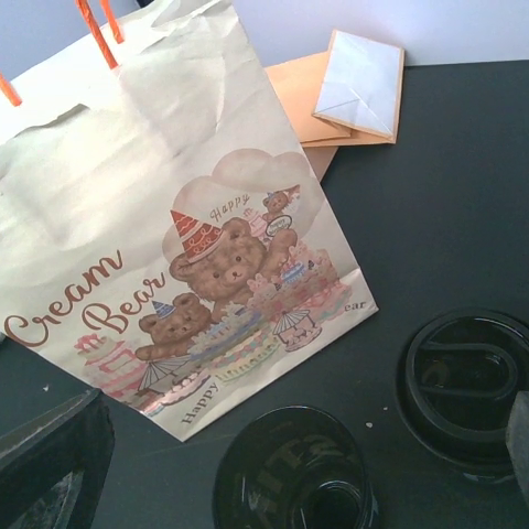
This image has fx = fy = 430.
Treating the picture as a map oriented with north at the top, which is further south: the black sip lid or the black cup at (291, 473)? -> the black cup
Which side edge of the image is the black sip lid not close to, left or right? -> left
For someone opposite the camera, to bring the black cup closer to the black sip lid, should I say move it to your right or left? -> left
